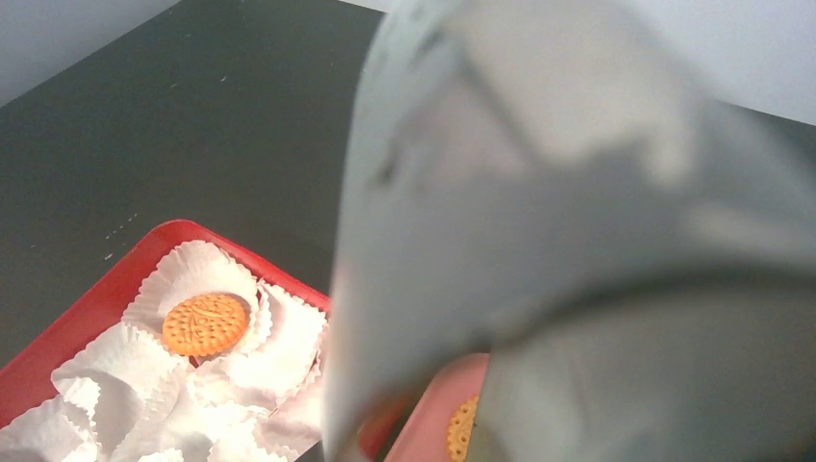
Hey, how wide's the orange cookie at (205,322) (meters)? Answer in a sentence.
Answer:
The width across the orange cookie at (205,322) works out to 0.053 m.
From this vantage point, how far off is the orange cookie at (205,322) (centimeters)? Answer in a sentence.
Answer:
The depth of the orange cookie at (205,322) is 26.2 cm.
